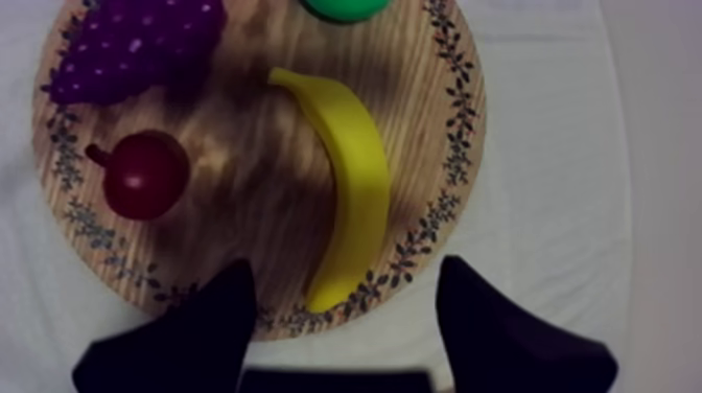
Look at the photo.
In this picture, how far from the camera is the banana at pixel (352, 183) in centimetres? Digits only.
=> 22.4
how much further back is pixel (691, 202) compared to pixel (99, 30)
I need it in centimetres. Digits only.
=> 14.7
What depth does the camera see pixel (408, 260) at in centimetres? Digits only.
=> 26.5
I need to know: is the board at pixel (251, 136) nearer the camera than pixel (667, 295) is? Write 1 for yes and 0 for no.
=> 1
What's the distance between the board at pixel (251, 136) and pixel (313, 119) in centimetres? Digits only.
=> 4.0
